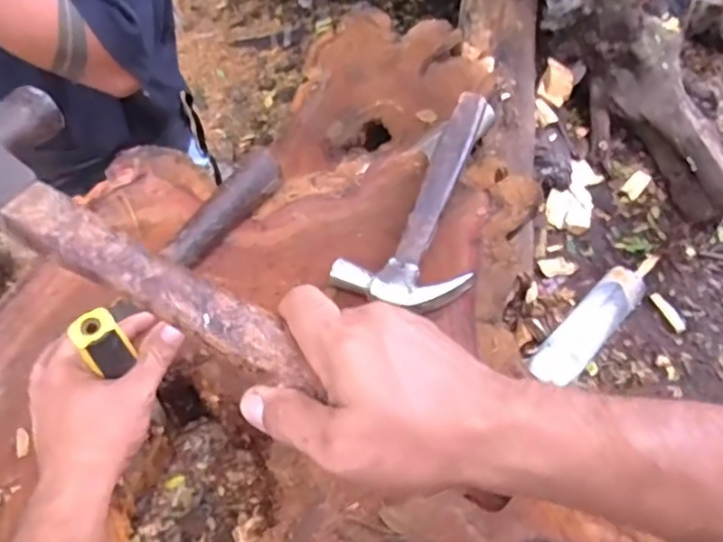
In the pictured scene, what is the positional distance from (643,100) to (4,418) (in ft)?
5.557

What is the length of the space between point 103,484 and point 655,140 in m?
1.713

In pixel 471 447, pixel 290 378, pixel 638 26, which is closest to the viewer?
pixel 471 447

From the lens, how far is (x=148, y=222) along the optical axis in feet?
2.180

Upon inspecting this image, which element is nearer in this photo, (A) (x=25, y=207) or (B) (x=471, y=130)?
(A) (x=25, y=207)

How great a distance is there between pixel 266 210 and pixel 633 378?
1214 mm

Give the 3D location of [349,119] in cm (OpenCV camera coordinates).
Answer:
(-3.3, -41.2, 169.7)

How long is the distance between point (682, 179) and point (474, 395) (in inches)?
64.87

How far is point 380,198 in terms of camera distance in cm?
66.6

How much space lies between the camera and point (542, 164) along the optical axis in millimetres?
1699

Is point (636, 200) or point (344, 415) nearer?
point (344, 415)

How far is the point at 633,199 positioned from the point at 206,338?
5.588 ft

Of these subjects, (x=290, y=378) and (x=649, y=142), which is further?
(x=649, y=142)

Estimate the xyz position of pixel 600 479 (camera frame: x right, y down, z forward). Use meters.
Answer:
(0.102, 0.089, 0.267)

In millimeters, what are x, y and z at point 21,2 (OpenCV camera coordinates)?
(-304, -240, 558)

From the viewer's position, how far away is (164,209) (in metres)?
0.674

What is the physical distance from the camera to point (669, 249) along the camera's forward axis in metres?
1.714

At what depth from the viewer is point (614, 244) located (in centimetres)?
173.3

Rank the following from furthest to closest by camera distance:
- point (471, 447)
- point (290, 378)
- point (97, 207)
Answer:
point (97, 207)
point (290, 378)
point (471, 447)

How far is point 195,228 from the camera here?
0.624 m

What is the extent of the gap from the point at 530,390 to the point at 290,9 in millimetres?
2091

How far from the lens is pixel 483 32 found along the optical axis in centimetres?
167.8

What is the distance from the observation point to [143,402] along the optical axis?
451 millimetres
